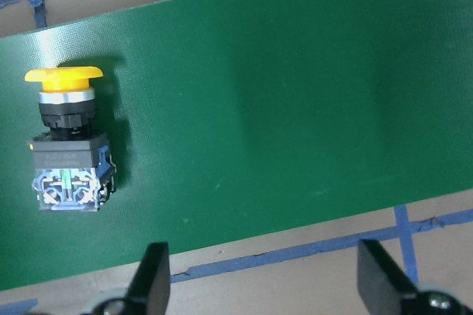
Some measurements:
Estimate the left/right move needed to align the gripper with the yellow-capped button. 10.6 centimeters to the left
Along the gripper's forward direction, how far do the fingertips have left to the yellow-capped button? 5.8 centimeters
